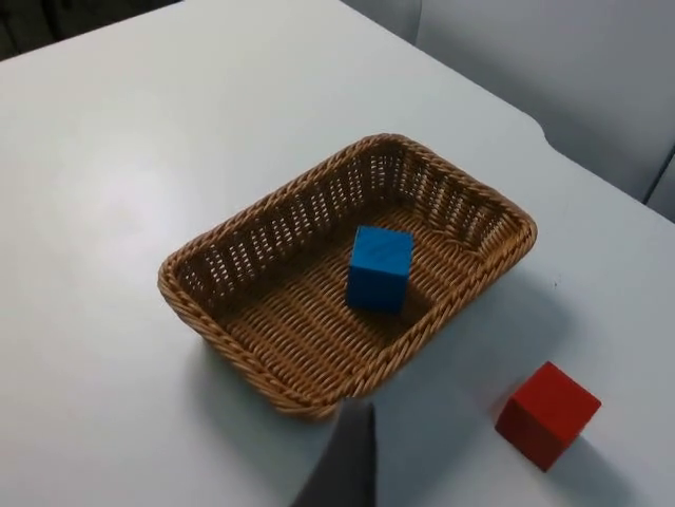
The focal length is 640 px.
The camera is 46 cm above the tabletop.
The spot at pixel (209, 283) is 3 cm above the tabletop.
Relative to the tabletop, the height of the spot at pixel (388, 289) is 5 cm.
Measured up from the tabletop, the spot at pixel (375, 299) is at 3 cm.
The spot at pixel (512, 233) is 5 cm above the tabletop.
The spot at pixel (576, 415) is 5 cm above the tabletop.
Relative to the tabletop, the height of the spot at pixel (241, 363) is 7 cm.
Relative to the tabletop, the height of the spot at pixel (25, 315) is 0 cm.
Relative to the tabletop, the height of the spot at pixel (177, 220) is 0 cm.
